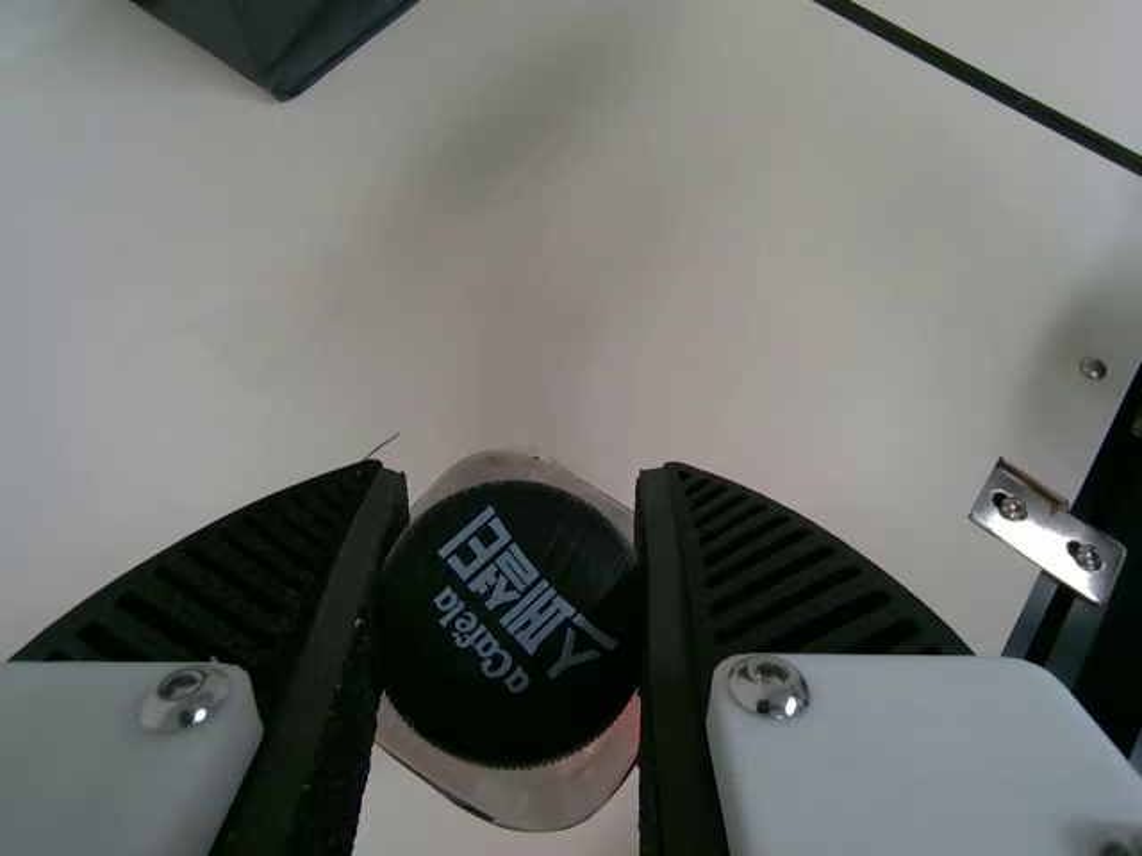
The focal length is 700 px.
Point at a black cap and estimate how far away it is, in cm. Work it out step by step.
Location: (509, 605)
Endpoints: (509, 482), (509, 765)
Size in the image = 765 - 482 = 283 px
True size ≈ 3.9 cm
Depth = focal length × true size / size in the image = 700 × 3.9 / 283 = 9.6 cm
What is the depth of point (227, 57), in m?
0.388
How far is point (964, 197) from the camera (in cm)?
39.9
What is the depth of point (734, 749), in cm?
6.3
